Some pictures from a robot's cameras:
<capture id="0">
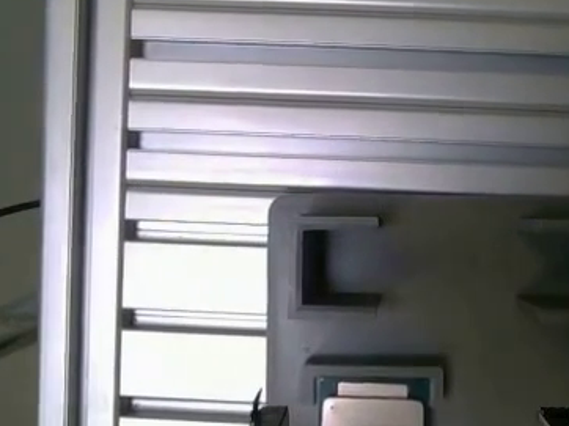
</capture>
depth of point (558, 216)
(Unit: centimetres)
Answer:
25.4 centimetres.
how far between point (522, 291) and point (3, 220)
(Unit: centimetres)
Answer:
111.8 centimetres.
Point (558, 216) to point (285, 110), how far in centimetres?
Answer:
12.7 centimetres.
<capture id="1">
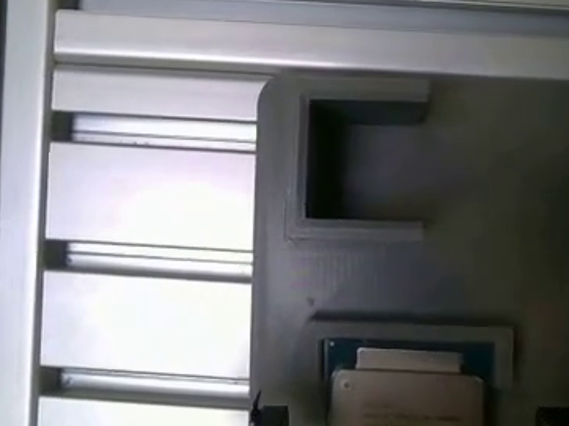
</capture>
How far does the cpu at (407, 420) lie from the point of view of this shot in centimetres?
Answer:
16.5 centimetres.
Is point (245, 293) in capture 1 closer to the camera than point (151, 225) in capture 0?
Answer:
Yes.
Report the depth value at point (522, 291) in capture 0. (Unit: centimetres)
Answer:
25.5 centimetres.
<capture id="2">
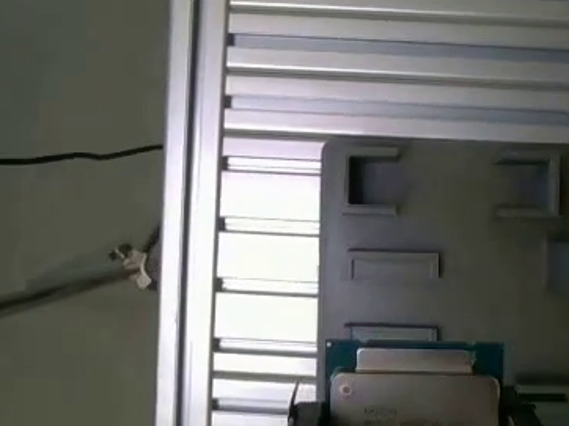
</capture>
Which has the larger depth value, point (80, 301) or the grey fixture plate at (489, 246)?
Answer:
Point (80, 301).
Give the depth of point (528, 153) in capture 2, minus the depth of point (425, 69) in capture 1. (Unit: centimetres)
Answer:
16.0 centimetres.
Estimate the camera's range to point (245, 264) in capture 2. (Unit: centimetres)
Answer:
41.1 centimetres.
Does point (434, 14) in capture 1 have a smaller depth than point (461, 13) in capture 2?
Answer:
Yes.
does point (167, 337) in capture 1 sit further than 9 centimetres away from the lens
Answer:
Yes.
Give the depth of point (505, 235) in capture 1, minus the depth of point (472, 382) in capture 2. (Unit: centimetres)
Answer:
2.6 centimetres.
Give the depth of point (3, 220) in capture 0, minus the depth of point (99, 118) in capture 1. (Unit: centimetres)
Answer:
99.3 centimetres.
